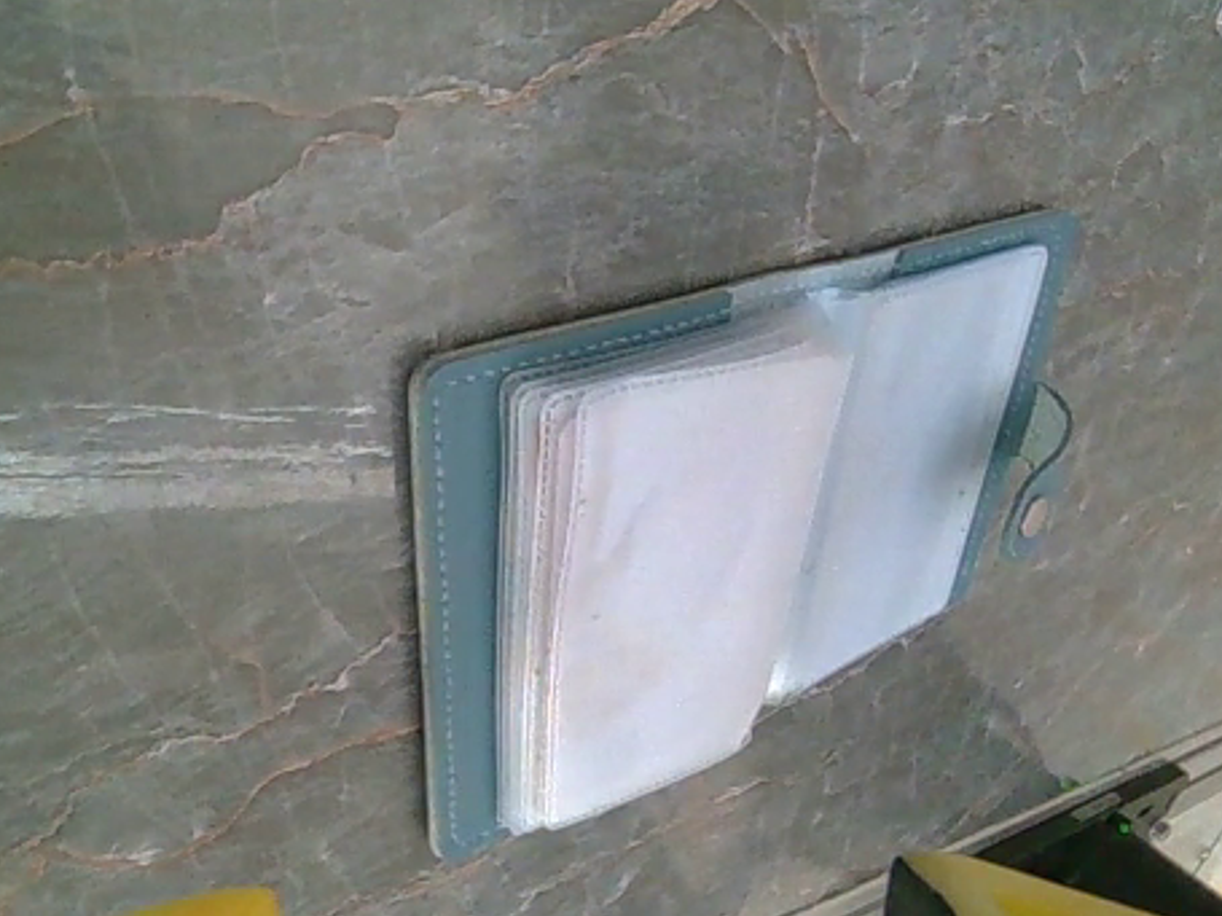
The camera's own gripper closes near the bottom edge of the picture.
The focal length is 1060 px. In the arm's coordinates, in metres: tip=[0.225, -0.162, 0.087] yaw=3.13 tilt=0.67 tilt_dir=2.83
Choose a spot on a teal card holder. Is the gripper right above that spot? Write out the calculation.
Teal card holder: pixel (742, 543)
Going straight down, the gripper lands at: (237, 508)
Gap right in the image ≈ 0.077 m
Gap up in the image ≈ -0.031 m
Image right, in the arm's axes = (cos(yaw), sin(yaw)) = (cos(3.13), sin(3.13)) = (-1.000, 0.012)
Image up, in the arm's axes = (-sin(yaw), cos(yaw)) = (-0.012, -1.000)
Move = gap right × image right + gap up × image up = 0.077 × (-1.000, 0.012) + (-0.031) × (-0.012, -1.000) = (-0.077, 0.032) m
Target = tip + move = (0.225, -0.162) + (-0.077, 0.032) = (0.148, -0.130) m
Length of the move = √((-0.077)² + 0.032²) = 0.083 m
Lined up (within 0.02 m)? 0.083 ≥ 0.02, so no
